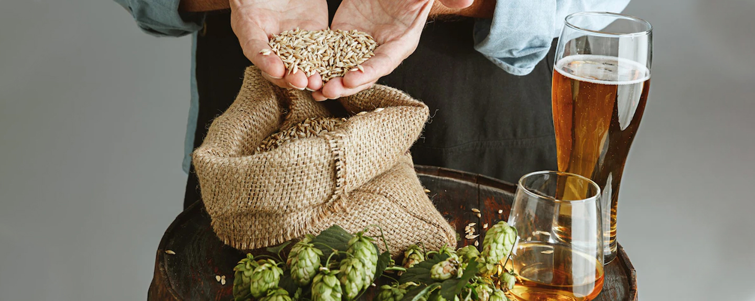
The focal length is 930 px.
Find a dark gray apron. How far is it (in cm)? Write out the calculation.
Position in the image: (435, 77)
Edge pixels: (196, 68), (550, 120)
Apparent size = √((550 − 196)² + (120 − 68)²) = 358 px
True size ≈ 44.0 cm
Distance = focal length × true size / apparent size = 930 × 44.0 / 358 = 114.3 cm
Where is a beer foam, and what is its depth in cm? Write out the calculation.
Position in the image: (602, 70)
Edge pixels: (556, 65), (649, 74)
Apparent size = √((649 − 556)² + (74 − 65)²) = 93 px
True size ≈ 8.3 cm
Distance = focal length × true size / apparent size = 930 × 8.3 / 93 = 83.0 cm
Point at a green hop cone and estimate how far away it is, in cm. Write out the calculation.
Position in the image: (365, 255)
Edge pixels: (358, 232), (371, 283)
Apparent size = √((371 − 358)² + (283 − 232)²) = 53 px
True size ≈ 4.1 cm
Distance = focal length × true size / apparent size = 930 × 4.1 / 53 = 71.9 cm
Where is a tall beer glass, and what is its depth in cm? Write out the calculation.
Position in the image: (600, 101)
Edge pixels: (602, 12), (606, 261)
Apparent size = √((606 − 602)² + (261 − 12)²) = 249 px
True size ≈ 22.4 cm
Distance = focal length × true size / apparent size = 930 × 22.4 / 249 = 83.7 cm
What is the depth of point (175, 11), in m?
1.056
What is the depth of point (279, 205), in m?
0.791
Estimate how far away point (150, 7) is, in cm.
105.7
